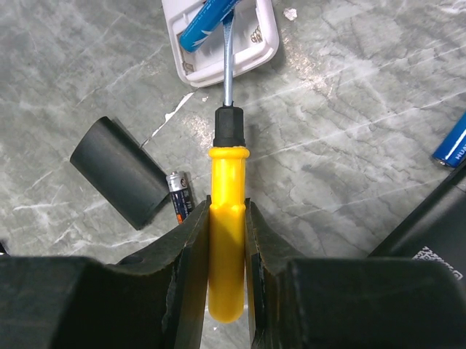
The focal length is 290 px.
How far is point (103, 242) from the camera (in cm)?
18.8
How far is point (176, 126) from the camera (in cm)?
16.5
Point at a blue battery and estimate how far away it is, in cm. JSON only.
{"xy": [450, 153], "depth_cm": 12.1}
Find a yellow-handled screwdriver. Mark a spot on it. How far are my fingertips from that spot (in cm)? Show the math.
Where the fingertips would meet: at (228, 208), depth ≈ 14.9 cm
Yellow-handled screwdriver: at (228, 154), depth ≈ 12.5 cm
Ahead = object depth − fingertip depth = 12.5 − 14.9 = -2.4 cm
Right of the fingertips ≈ 0.1 cm
Down from the fingertips ≈ -2.7 cm
Distance = √(ahead² + right² + down²) = √((-2.4)² + 0.1² + (-2.7)²) = 3.6 cm
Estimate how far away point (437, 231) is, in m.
0.120
